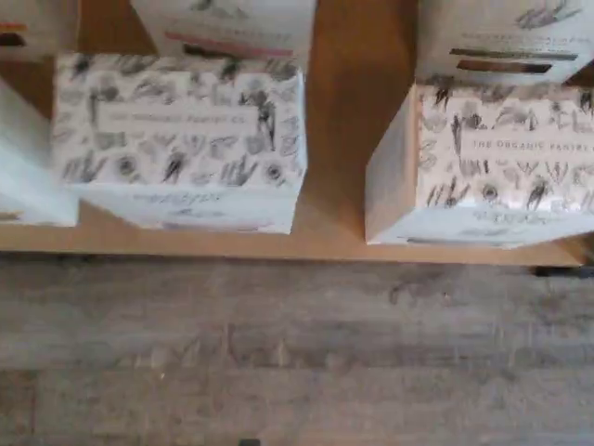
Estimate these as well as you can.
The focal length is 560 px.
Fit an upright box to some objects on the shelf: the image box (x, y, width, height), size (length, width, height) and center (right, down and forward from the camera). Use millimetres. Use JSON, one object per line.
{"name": "white patterned box", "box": [53, 55, 254, 178], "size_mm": [119, 64, 187], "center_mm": [-59, -33, 362]}

